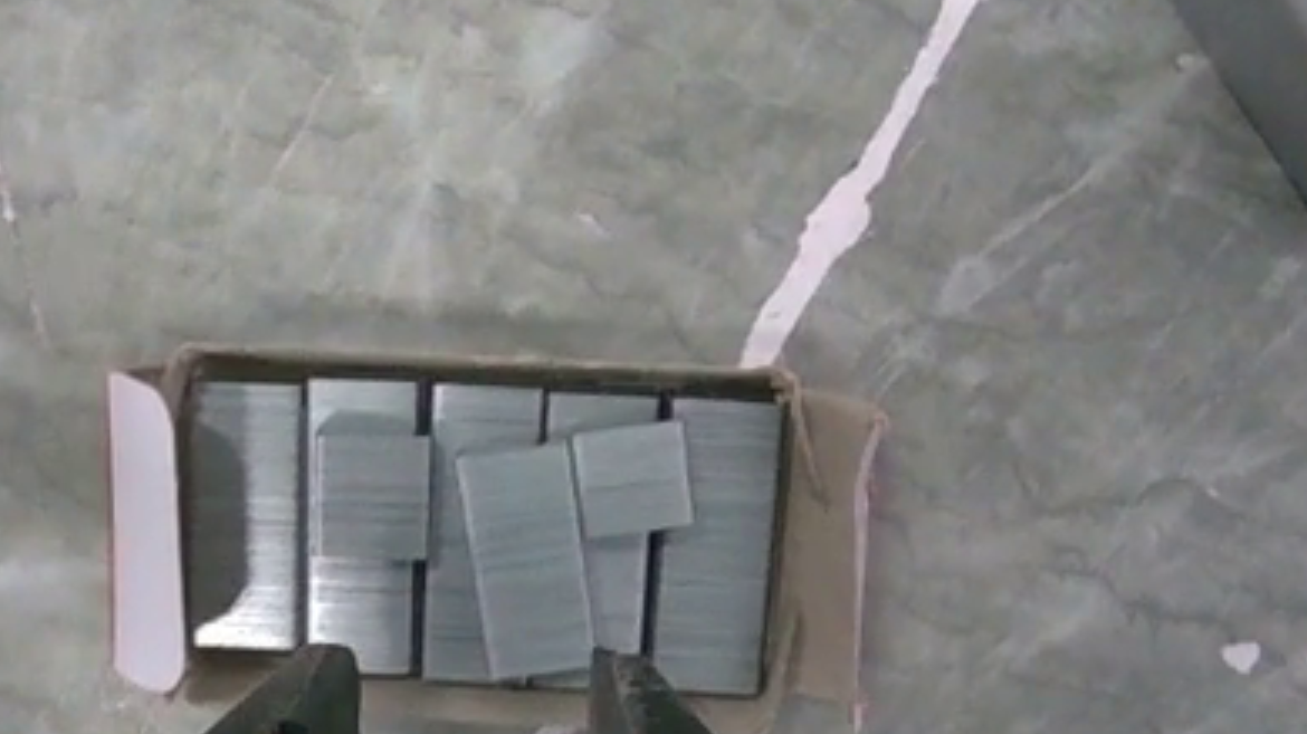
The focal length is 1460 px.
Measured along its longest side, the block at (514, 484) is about 26 mm.
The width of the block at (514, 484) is 13 mm.
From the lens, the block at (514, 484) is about 163 mm away.
